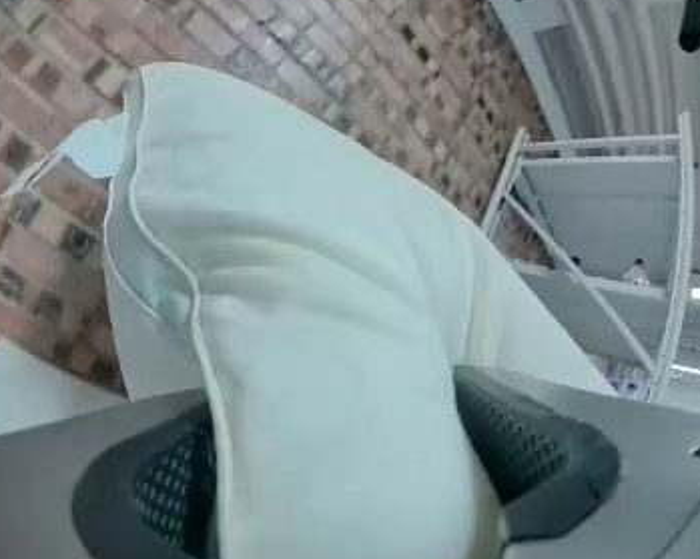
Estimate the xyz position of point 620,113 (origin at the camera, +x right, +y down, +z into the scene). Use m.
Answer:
(1.410, -0.800, 1.078)

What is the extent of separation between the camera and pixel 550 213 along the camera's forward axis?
117.2 centimetres

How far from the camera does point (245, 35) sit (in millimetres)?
448

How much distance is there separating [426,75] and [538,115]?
841 millimetres

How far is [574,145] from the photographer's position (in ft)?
2.64

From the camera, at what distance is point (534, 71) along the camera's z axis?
108.0 cm

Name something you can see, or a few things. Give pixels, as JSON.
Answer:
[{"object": "cushion", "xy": [303, 397]}]

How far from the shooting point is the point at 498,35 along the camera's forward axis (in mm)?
873

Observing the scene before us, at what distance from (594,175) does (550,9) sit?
0.85m

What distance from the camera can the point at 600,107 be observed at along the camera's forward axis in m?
1.12

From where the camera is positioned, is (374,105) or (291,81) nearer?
(291,81)

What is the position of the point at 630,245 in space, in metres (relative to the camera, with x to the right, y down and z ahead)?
(1.217, -0.098, 1.023)

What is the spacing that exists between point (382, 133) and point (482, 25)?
2.329ft

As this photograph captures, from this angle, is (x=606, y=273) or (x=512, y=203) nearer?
(x=512, y=203)

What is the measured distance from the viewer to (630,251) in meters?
1.06

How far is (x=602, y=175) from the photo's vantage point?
0.79 m

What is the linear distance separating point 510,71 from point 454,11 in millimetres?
405

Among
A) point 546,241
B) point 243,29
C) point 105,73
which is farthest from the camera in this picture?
point 546,241
